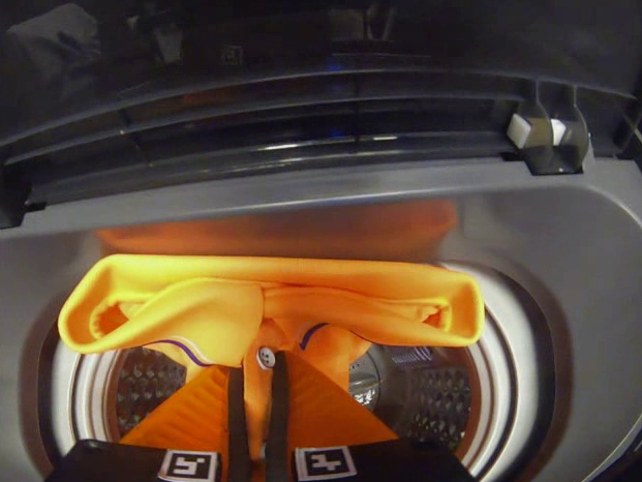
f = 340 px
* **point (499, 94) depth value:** 9.6 centimeters
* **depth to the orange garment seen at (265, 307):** 12.9 centimeters
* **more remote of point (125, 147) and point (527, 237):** Point (527, 237)
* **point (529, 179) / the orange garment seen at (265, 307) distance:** 11.4 centimeters
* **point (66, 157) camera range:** 9.7 centimeters
